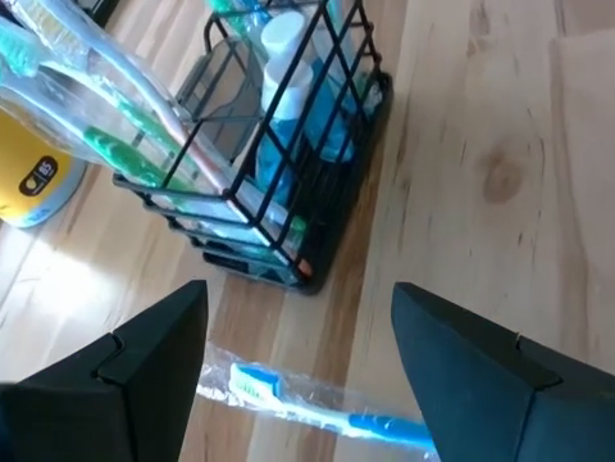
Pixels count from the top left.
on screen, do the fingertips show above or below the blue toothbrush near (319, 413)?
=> above
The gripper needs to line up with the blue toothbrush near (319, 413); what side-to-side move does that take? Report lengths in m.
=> right: 0.018 m
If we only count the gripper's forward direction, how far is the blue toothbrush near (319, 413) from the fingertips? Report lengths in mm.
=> 59 mm
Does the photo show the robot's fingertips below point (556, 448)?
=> no
